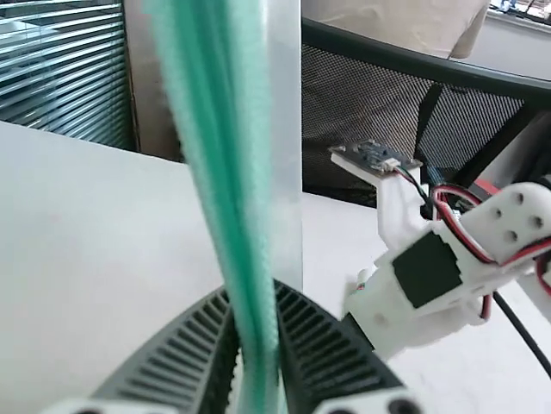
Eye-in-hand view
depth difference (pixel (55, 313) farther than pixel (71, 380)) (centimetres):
3.7
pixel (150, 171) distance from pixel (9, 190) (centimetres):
14.0
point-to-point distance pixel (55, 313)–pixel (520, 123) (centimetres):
67.4
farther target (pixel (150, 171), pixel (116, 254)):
pixel (150, 171)
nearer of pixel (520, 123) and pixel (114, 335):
pixel (114, 335)
